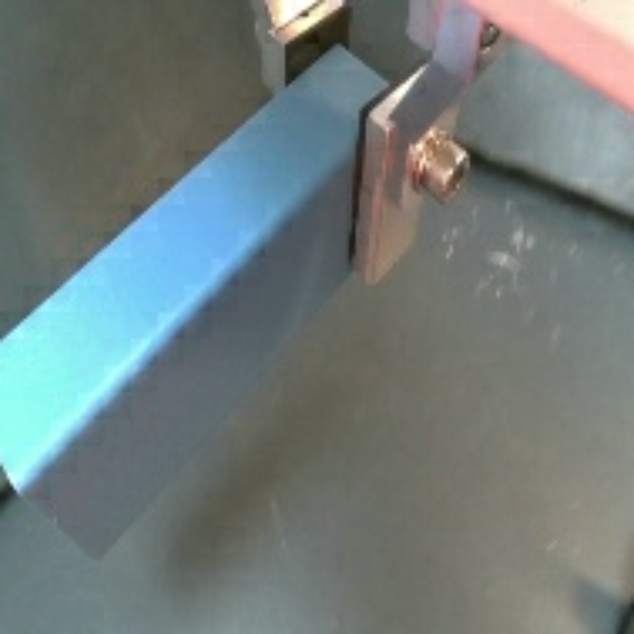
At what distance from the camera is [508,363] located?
223 millimetres

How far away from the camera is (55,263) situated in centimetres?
21.2

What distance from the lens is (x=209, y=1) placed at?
266mm

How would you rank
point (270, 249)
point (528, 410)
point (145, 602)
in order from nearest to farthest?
point (270, 249) → point (145, 602) → point (528, 410)

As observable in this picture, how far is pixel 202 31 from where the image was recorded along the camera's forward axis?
26.2 cm

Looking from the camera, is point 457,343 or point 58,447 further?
point 457,343

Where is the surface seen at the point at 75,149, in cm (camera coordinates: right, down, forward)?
(-10.2, -5.3, 22.0)

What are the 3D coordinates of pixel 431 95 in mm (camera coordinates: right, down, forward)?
(27, -39, 123)

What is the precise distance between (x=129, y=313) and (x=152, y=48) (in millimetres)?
167

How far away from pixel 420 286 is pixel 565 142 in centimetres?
9.2

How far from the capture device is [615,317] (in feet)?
0.764

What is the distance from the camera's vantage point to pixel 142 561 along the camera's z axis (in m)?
0.189

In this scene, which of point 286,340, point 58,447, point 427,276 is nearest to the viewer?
point 58,447

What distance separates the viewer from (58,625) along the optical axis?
0.587 ft

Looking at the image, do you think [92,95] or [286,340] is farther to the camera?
[92,95]

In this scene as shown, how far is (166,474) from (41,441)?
0.124ft

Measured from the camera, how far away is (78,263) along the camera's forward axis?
218 mm

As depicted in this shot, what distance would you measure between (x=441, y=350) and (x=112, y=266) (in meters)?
0.150

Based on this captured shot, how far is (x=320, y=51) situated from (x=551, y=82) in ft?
0.542

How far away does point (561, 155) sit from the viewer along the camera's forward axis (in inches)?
10.19

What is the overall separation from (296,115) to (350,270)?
0.040 m

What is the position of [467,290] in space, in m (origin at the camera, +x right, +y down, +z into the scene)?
(0.070, -0.009, 0.243)

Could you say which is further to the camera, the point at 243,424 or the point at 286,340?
the point at 243,424
